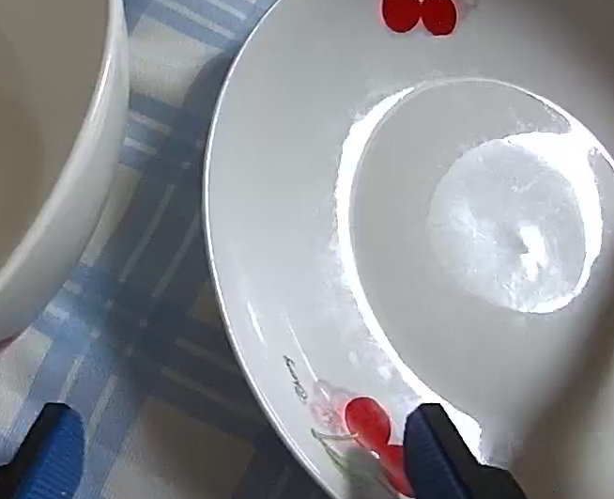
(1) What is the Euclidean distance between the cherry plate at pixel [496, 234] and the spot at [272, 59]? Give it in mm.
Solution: 78 mm
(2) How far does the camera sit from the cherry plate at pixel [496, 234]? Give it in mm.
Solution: 161 mm
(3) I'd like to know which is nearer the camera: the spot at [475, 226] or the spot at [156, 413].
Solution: the spot at [156, 413]
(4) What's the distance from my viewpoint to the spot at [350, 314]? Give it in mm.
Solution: 144 mm
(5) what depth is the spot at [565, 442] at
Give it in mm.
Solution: 148 mm
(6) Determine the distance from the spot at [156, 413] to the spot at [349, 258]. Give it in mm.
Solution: 62 mm
